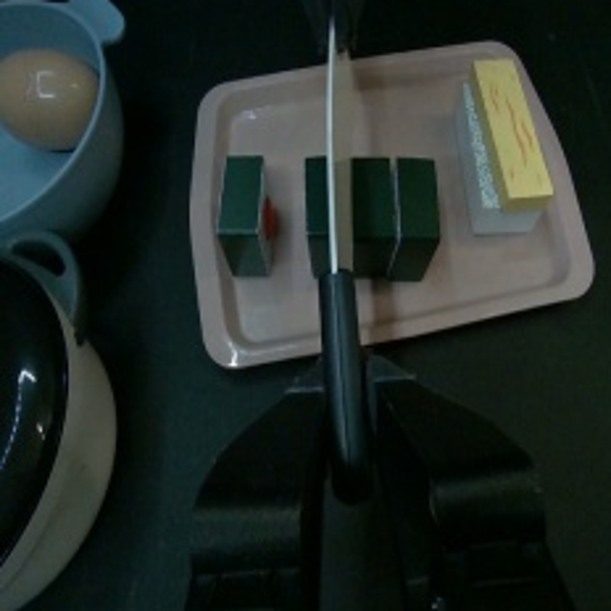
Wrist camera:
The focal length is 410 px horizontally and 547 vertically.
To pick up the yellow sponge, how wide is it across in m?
0.027 m.
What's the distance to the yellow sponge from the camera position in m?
0.224 m.
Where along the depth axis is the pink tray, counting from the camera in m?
0.279 m.
